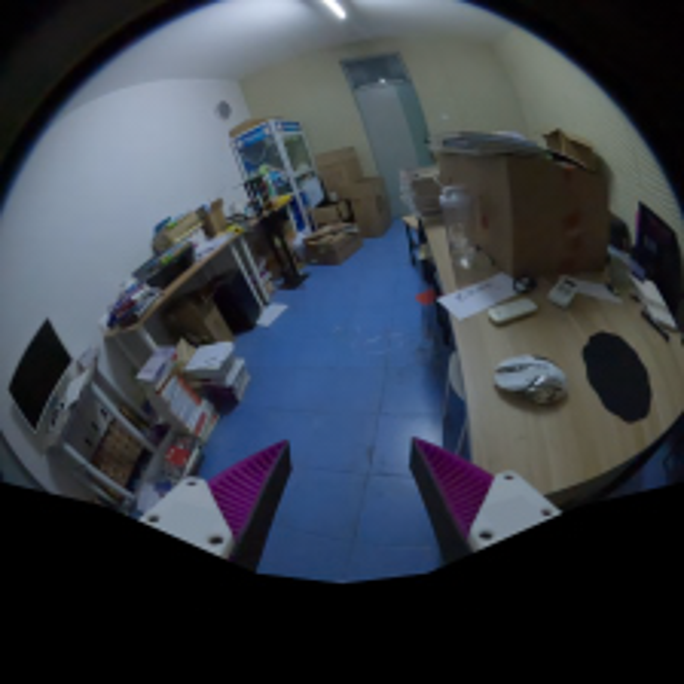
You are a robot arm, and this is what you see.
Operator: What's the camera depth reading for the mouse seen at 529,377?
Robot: Around 0.31 meters.
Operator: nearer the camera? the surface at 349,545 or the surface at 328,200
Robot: The surface at 349,545 is nearer.
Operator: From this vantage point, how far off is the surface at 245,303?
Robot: The depth is 2.11 meters.
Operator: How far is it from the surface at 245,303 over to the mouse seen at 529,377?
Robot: Roughly 2.13 meters.
